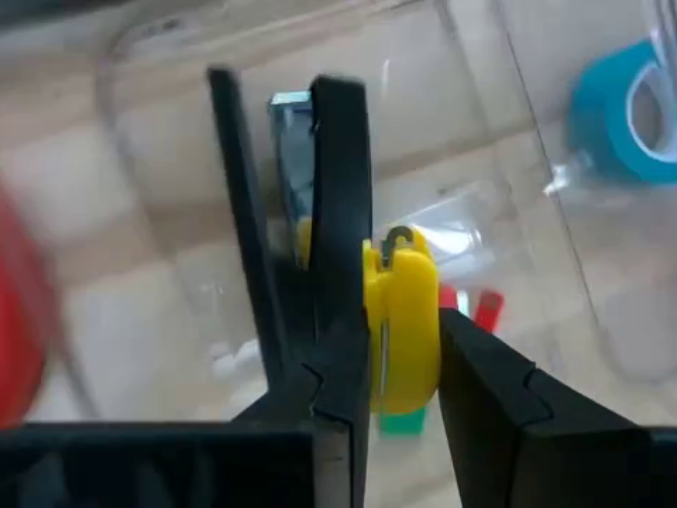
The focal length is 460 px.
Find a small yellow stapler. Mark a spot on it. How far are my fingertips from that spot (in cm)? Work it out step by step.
Where the fingertips would meet: at (402, 338), depth: about 11.0 cm
Small yellow stapler: at (398, 352), depth: about 9.0 cm
Forward = object depth - fingertip depth = 9.0 - 11.0 = -2.0 cm
Right of the fingertips: about -0.2 cm
Down from the fingertips: about -0.1 cm
Straight-line distance = sqrt(forward^2 + right^2 + down^2) = sqrt((-2.0)^2 + (-0.2)^2 + (-0.1)^2) = 2.0 cm
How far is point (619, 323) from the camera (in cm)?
22.5
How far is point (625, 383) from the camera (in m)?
0.229
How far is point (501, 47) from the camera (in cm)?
19.9
